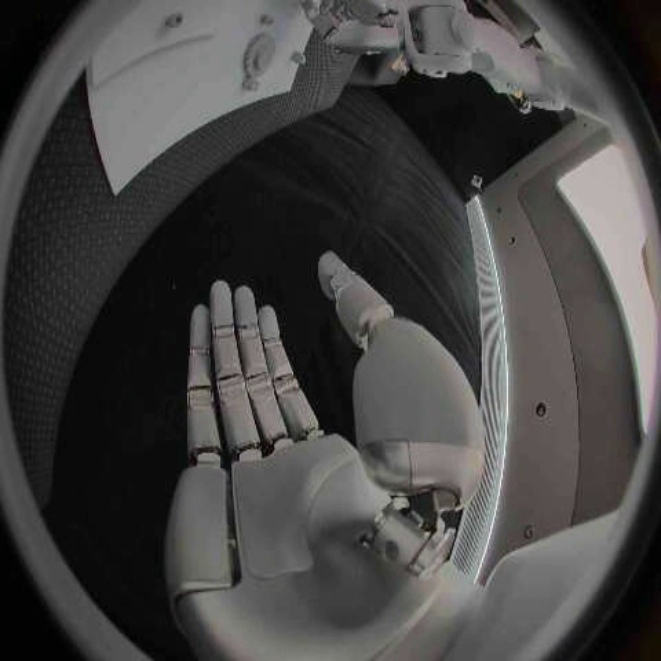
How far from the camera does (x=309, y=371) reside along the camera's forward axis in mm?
582

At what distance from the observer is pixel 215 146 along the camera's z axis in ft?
0.717

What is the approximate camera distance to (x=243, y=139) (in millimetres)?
271

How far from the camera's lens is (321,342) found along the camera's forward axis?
618mm

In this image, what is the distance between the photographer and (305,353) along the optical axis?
589 millimetres

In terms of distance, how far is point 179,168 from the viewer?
7.02 inches

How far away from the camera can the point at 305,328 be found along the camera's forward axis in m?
0.607

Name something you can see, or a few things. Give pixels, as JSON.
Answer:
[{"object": "flat empty palm", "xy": [255, 400]}]
